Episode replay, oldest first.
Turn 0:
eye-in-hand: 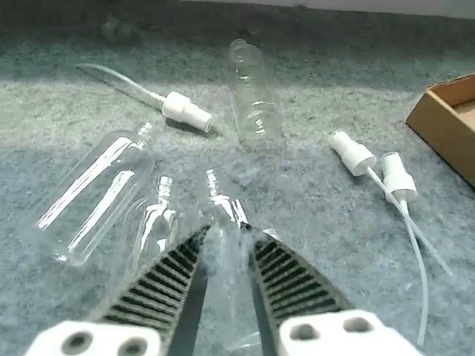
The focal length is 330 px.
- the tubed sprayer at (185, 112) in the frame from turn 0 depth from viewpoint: 0.283 metres
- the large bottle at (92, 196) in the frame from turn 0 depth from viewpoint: 0.240 metres
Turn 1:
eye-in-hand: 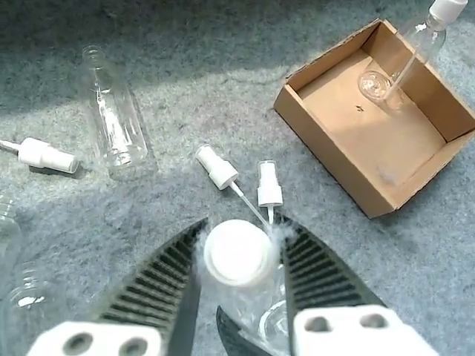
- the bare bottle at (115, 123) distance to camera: 0.316 metres
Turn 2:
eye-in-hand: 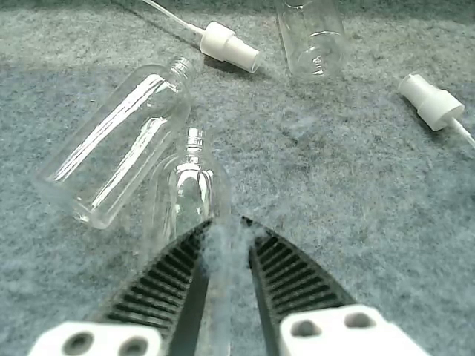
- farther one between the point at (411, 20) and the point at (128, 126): the point at (411, 20)
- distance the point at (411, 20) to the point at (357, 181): 0.179 metres
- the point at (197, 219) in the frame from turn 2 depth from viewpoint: 0.159 metres
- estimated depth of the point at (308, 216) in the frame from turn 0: 0.257 metres
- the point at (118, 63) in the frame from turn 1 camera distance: 0.335 metres
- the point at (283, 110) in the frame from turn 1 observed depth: 0.338 metres
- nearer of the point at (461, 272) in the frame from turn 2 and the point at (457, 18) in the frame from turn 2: the point at (461, 272) in the frame from turn 2
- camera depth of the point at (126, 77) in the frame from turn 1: 0.332 metres
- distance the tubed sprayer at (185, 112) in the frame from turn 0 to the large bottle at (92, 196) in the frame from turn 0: 0.101 metres
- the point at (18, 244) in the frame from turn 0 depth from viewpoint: 0.214 metres
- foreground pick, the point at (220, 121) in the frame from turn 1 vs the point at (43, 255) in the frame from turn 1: the point at (43, 255) in the frame from turn 1
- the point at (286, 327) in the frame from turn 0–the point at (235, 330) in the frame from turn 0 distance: 0.136 metres
